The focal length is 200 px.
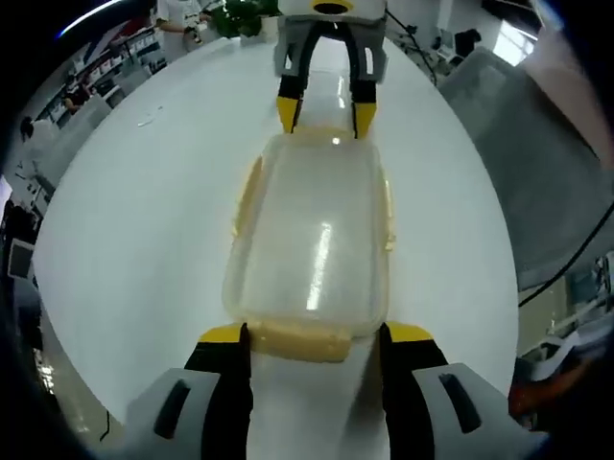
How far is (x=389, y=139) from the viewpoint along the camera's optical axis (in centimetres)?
20.4

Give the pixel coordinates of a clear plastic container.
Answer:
(313, 241)

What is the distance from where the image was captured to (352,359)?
0.368 feet

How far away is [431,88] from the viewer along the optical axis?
0.300 metres

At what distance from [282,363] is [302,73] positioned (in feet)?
0.777

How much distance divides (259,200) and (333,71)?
32.7cm

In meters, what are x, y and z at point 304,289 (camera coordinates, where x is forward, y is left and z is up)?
(0.132, 0.006, -0.040)

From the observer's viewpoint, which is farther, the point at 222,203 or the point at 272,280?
the point at 222,203

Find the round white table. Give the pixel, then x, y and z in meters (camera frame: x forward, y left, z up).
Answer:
(145, 241), at (0.151, 0.167, -0.011)

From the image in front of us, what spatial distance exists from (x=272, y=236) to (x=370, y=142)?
14.3 cm

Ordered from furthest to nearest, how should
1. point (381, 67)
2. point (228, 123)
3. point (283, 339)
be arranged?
1. point (228, 123)
2. point (381, 67)
3. point (283, 339)

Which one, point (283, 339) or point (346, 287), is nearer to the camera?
point (283, 339)

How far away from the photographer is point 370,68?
137 millimetres

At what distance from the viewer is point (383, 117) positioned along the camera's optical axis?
22.6 centimetres

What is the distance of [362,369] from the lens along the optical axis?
10.9 cm

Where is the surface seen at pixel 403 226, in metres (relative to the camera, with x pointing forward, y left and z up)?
(0.155, -0.074, 0.003)

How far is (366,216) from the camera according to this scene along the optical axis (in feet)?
0.516

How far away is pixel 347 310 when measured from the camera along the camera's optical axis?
0.409 ft

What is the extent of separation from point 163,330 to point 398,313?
7.18 inches
